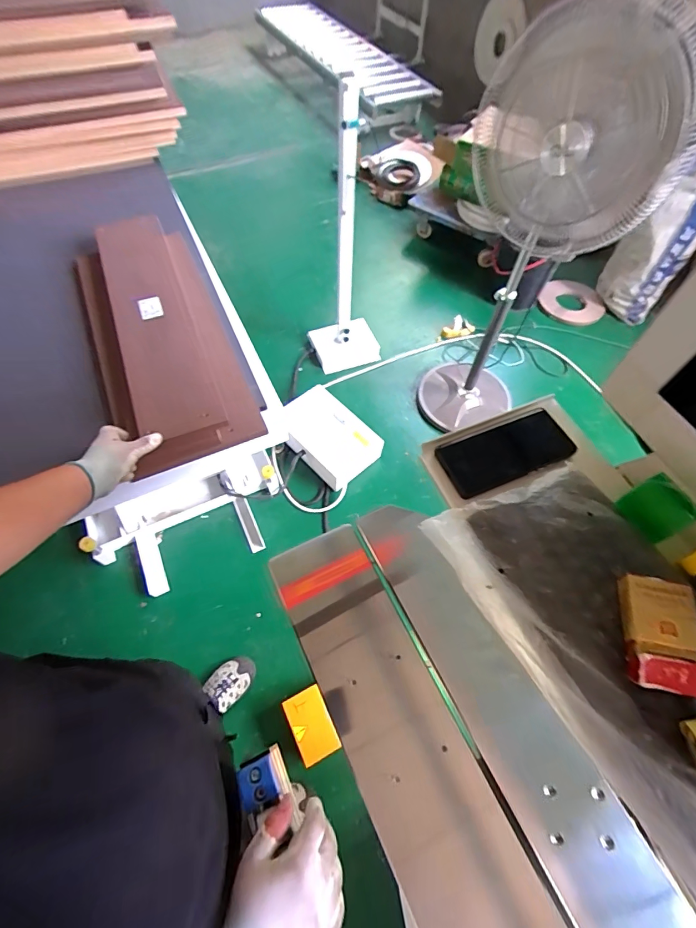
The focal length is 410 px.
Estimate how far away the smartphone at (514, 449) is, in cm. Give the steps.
Edges: (447, 476), (562, 429)
Actual size across the line of sight ~ 15.6 cm
Size in the image = sqrt((562 - 447)**2 + (476 - 429)**2) = 124 px
Distance = focal length * actual size / size in the image = 410 * 15.6 / 124 = 51.6 cm
